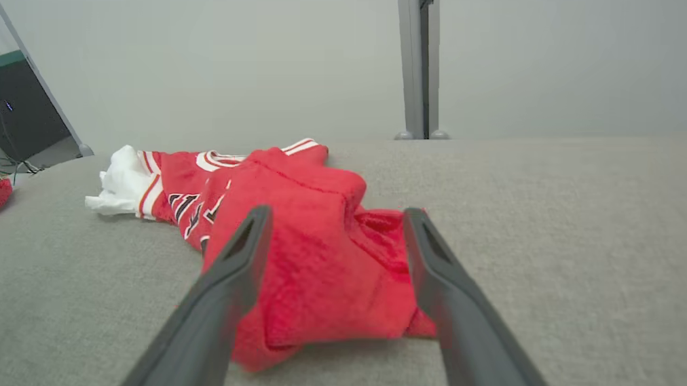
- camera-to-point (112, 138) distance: 94 centimetres
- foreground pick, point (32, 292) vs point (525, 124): point (32, 292)
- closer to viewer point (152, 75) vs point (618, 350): point (618, 350)
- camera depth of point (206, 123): 82 centimetres
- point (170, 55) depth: 74 centimetres
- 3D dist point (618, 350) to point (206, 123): 85 centimetres
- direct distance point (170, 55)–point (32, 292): 64 centimetres
